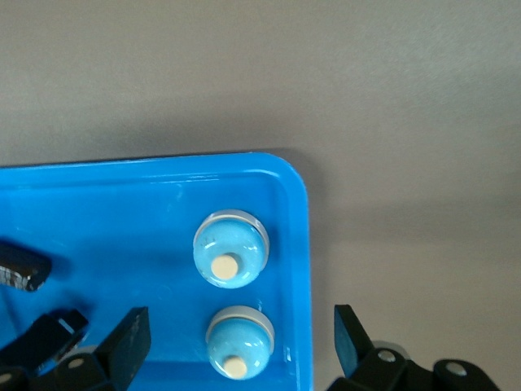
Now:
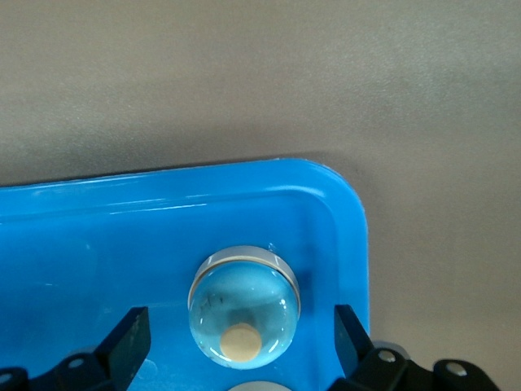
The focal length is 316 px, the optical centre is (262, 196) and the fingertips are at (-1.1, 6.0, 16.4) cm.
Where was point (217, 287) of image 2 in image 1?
[213, 232]
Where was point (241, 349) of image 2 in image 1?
[224, 270]
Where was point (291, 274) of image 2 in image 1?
[263, 230]
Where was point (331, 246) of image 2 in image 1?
[286, 211]
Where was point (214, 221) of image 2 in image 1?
[214, 191]
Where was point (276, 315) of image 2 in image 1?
[249, 253]
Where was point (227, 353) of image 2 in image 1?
[215, 272]
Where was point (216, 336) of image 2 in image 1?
[210, 263]
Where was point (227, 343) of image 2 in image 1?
[216, 266]
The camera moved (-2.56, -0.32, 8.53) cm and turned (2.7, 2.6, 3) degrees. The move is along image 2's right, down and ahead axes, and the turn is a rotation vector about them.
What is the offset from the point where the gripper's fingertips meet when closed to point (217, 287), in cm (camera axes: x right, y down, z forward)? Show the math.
Match in image 1: (213, 232)
Lens distortion: small
With the camera's turn undone = (213, 232) rotated by (-2.7, -2.6, -3) degrees = (200, 250)
Disparity in y = 250 − 287 = -37 px
Pixels from centre = 250 − 196 = 54 px
Depth = (focal length × move down − pixels from centre × move ahead) / disparity = (316 × (-0.32) − 54 × 8.53) / (-37) = (-101.12 − 460.62) / (-37) = -561.74 / (-37) = 15.2 cm
Right of the camera = (x − centre x) × depth / focal length = (217 − 262) × 15.2 / 316 = -2.2 cm
Down from the camera = (y − centre y) × depth / focal length = (287 − 196) × 15.2 / 316 = 4.4 cm
From the fingertips = (right, down, depth) − fingertips = (-2.2, 4.4, 15.2) − (-1.1, 6.0, 16.4) = (-1.1, -1.6, -1.2) cm
Would closing now pinch that exact spot? maybe
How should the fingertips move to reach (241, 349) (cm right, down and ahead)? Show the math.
Match in image 1: (224, 270)
Lens distortion: small
With the camera's turn undone = (224, 270) rotated by (-2.7, -2.6, -3) degrees = (213, 289)
Disparity in y = 289 − 349 = -60 px
Pixels from centre = 289 − 196 = 93 px
Depth = (focal length × move down − pixels from centre × move ahead) / disparity = (316 × (-0.32) − 93 × 8.53) / (-60) = (-101.12 − 793.29) / (-60) = -894.41 / (-60) = 14.9 cm
Right of the camera = (x − centre x) × depth / focal length = (241 − 262) × 14.9 / 316 = -1.0 cm
Down from the camera = (y − centre y) × depth / focal length = (349 − 196) × 14.9 / 316 = 7.2 cm
From the fingertips = (right, down, depth) − fingertips = (-1.0, 7.2, 14.9) − (-1.1, 6.0, 16.4) = (0.1, 1.2, -1.5) cm
Would closing now pinch that exact spot? maybe
